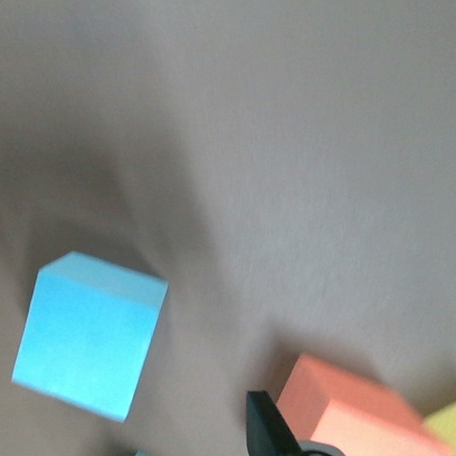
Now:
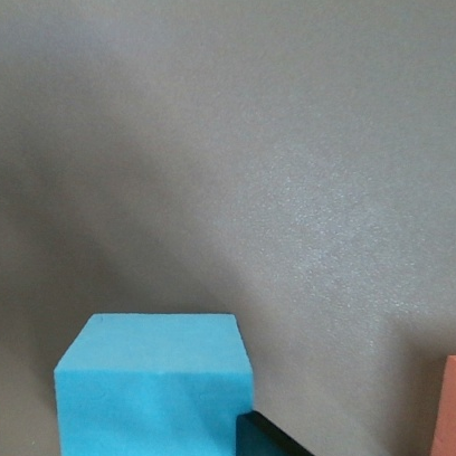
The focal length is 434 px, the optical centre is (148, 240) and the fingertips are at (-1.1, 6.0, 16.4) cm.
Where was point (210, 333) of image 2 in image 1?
[146, 287]
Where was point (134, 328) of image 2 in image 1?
[97, 268]
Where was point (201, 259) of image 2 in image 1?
[154, 238]
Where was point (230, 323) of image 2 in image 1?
[160, 285]
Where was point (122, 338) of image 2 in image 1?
[86, 271]
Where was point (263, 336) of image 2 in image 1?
[180, 303]
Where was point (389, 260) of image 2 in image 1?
[280, 279]
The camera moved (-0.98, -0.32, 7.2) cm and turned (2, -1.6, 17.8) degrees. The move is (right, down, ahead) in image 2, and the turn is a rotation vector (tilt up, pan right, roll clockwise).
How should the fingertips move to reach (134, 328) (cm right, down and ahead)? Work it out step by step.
Same point in image 1: (97, 268)
Lens distortion: small
With the camera's turn undone = (97, 268) rotated by (-2, 1.6, -17.8) degrees = (122, 295)
Disparity in y = 295 - 328 = -33 px
Pixels from centre = 295 - 240 = 55 px
Depth = (focal length × move down - pixels from centre × move ahead) / disparity = (434 × (-0.32) - 55 × 7.2) / (-33) = (-138.88 - 396) / (-33) = -534.88 / (-33) = 16.2 cm
Right of the camera = (x - centre x) × depth / focal length = (134 - 148) × 16.2 / 434 = -0.5 cm
Down from the camera = (y - centre y) × depth / focal length = (328 - 240) × 16.2 / 434 = 3.3 cm
From the fingertips = (right, down, depth) - fingertips = (-0.5, 3.3, 16.2) - (-1.1, 6.0, 16.4) = (0.6, -2.7, -0.2) cm
Between the fingers? no
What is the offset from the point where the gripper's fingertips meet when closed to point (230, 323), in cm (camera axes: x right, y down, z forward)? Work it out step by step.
Same point in image 1: (160, 285)
Lens distortion: small
With the camera's turn undone = (160, 285) rotated by (-2, 1.6, -17.8) degrees = (188, 292)
Disparity in x = 188 - 230 = -42 px
Pixels from centre = 188 - 148 = 40 px
Depth = (focal length × move right - pixels from centre × move ahead) / disparity = (434 × (-0.98) - 40 × 7.2) / (-42) = (-425.32 - 288) / (-42) = -713.32 / (-42) = 17.0 cm
Right of the camera = (x - centre x) × depth / focal length = (230 - 148) × 17.0 / 434 = 3.2 cm
Down from the camera = (y - centre y) × depth / focal length = (323 - 240) × 17.0 / 434 = 3.3 cm
From the fingertips = (right, down, depth) - fingertips = (3.2, 3.3, 17.0) - (-1.1, 6.0, 16.4) = (4.3, -2.7, 0.6) cm
Between the fingers? no
